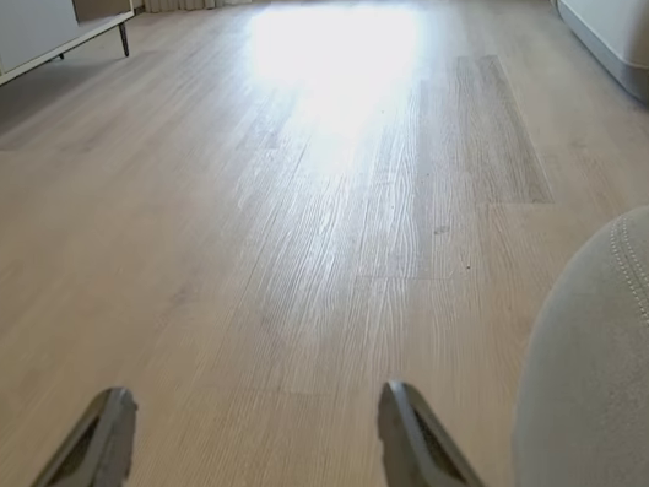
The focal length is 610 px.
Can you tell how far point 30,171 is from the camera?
5.0ft.
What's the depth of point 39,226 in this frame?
4.1ft.
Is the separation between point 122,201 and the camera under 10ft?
Yes.
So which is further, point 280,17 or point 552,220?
Point 280,17.
